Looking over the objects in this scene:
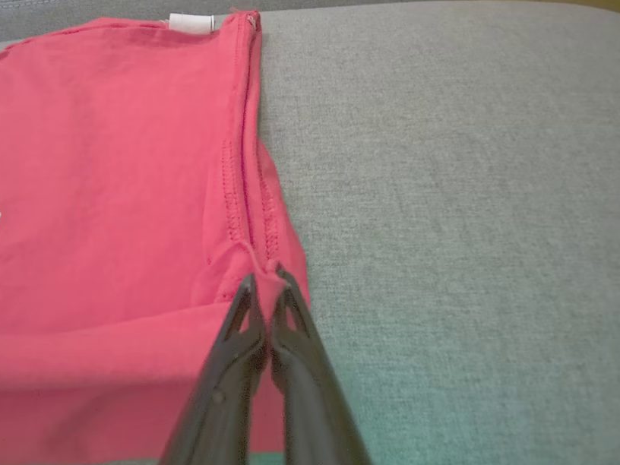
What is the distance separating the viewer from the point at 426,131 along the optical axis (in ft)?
0.655

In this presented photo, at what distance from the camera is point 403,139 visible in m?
0.196

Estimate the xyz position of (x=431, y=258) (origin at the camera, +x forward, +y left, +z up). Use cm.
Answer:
(16.3, -5.0, -1.1)

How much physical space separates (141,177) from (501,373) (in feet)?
0.560

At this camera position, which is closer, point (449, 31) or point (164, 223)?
point (164, 223)

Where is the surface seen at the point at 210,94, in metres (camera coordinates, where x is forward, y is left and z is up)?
(0.203, 0.054, 0.075)

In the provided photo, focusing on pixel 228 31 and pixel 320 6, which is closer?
pixel 228 31

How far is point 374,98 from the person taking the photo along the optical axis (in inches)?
8.33

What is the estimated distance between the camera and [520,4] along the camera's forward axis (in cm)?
29.8

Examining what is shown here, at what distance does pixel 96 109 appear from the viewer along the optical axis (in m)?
0.195

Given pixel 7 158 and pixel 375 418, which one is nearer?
pixel 375 418

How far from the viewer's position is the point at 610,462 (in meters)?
0.132

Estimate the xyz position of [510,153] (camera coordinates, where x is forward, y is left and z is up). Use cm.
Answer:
(19.6, -9.6, 3.8)

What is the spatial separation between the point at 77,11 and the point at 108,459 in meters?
0.407

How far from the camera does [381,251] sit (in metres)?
0.162

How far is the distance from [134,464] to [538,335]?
0.156 metres

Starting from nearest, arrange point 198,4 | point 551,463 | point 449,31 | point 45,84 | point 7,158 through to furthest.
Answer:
1. point 551,463
2. point 7,158
3. point 45,84
4. point 449,31
5. point 198,4

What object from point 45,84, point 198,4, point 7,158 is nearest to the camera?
point 7,158

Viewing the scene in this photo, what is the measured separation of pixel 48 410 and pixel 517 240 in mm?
196

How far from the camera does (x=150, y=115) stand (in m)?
0.194

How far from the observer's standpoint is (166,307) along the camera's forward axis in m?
0.136

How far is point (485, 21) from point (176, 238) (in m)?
0.250

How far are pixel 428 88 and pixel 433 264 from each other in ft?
0.360
